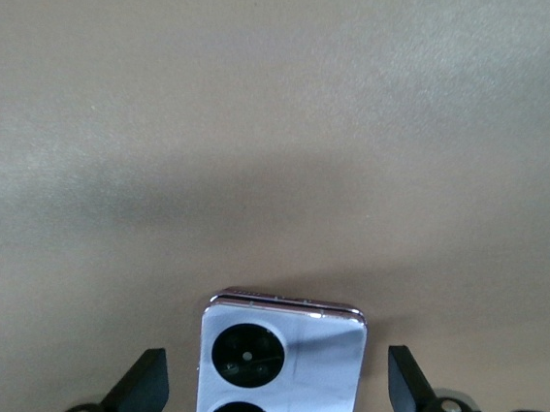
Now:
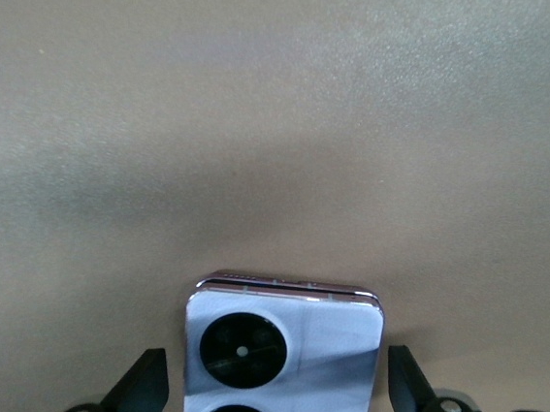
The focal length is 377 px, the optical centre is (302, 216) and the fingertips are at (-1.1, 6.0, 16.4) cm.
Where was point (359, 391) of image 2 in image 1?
[346, 393]
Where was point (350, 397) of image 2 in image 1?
[338, 398]
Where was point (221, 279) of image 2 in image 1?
[231, 295]
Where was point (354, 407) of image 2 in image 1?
[341, 406]
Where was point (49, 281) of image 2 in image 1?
[88, 292]
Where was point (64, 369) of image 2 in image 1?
[96, 367]
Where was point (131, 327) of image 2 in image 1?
[154, 333]
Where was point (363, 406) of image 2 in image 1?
[349, 404]
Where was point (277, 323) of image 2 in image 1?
[277, 333]
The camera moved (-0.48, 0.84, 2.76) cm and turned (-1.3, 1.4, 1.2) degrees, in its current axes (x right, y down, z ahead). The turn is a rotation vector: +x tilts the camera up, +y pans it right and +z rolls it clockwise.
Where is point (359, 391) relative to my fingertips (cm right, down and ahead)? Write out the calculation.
In image 1: (346, 393)
Lens distortion: small
Without the rotation = (346, 393) rotated by (1.3, -1.4, -1.2) degrees = (340, 381)
Disparity in x = 340 - 359 = -19 px
Pixels from centre = 340 - 302 = 38 px
Depth = (focal length * move right - pixels from centre * move ahead) / disparity = (377 * (-0.48) - 38 * 2.76) / (-19) = (-180.96 - 104.88) / (-19) = -285.84 / (-19) = 15.0 cm
Right of the camera = (x - centre x) * depth / focal length = (359 - 302) * 15.0 / 377 = 2.3 cm
Down from the camera = (y - centre y) * depth / focal length = (391 - 216) * 15.0 / 377 = 7.0 cm
Offset = (right, down, depth) - fingertips = (2.3, 7.0, 15.0) - (-1.1, 6.0, 16.4) = (3.4, 1.0, -1.4) cm
Is that point where the fingertips would close? maybe
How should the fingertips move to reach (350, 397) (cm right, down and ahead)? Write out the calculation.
In image 1: (338, 398)
Lens distortion: small
Without the rotation = (338, 398) rotated by (1.3, -1.4, -1.2) degrees = (332, 387)
Disparity in x = 332 - 350 = -18 px
Pixels from centre = 332 - 302 = 30 px
Depth = (focal length * move right - pixels from centre * move ahead) / disparity = (377 * (-0.48) - 30 * 2.76) / (-18) = (-180.96 - 82.8) / (-18) = -263.76 / (-18) = 14.7 cm
Right of the camera = (x - centre x) * depth / focal length = (350 - 302) * 14.7 / 377 = 1.9 cm
Down from the camera = (y - centre y) * depth / focal length = (397 - 216) * 14.7 / 377 = 7.1 cm
Offset = (right, down, depth) - fingertips = (1.9, 7.1, 14.7) - (-1.1, 6.0, 16.4) = (3.0, 1.1, -1.7) cm
Is that point where the fingertips would close? maybe
